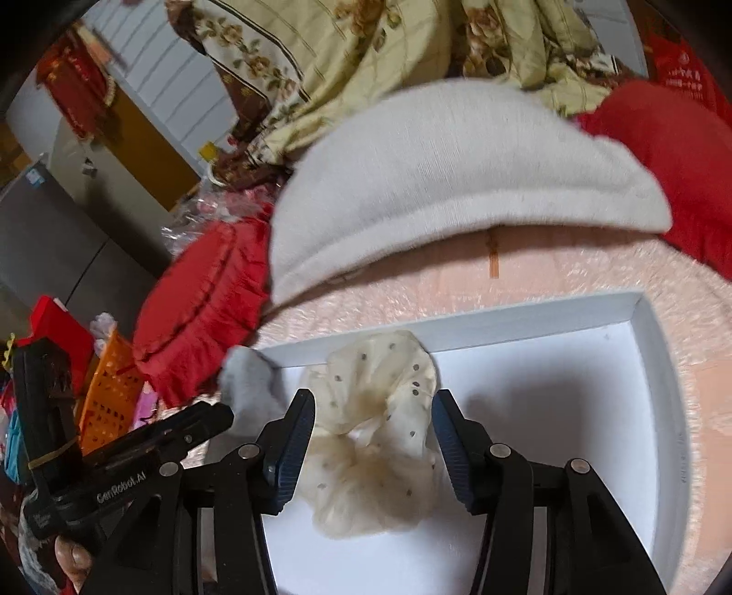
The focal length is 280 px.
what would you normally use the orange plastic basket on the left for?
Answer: it's for holding or carrying small household items.
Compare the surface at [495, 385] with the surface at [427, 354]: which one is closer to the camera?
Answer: surface at [495, 385]
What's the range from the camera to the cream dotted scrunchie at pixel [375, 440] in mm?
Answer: 147
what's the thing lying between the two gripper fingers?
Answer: a cream scrunchie with dark dots
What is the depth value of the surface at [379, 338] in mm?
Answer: 181
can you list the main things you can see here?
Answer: scrunchie, white box, cushions, patterned cloth, orange basket, gripper
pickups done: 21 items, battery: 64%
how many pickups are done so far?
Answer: 21 items
